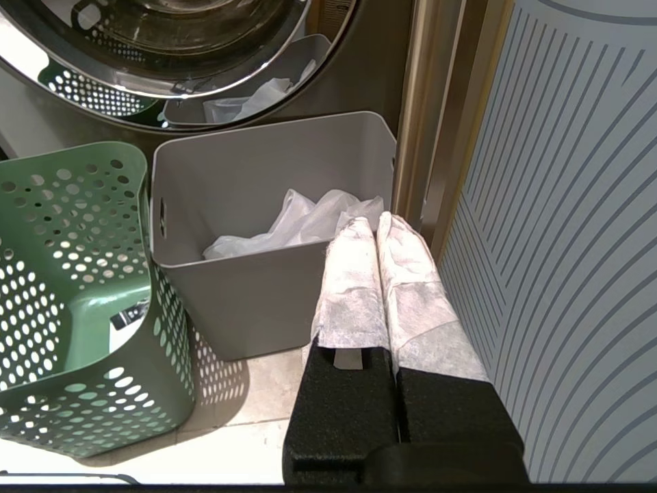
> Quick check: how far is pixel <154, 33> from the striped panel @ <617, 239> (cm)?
Estimated: 64.6 centimeters.
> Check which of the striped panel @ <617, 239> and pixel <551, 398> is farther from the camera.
Pixel <551, 398> lies farther out.
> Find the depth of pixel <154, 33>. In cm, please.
Its depth is about 62.8 centimeters.
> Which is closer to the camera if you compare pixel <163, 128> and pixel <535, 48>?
Pixel <535, 48> is closer.
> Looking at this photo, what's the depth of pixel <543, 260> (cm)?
Looks like 27.4 centimeters.
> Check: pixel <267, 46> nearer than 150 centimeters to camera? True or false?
true
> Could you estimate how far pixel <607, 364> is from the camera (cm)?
I'd say 22.3 centimeters.
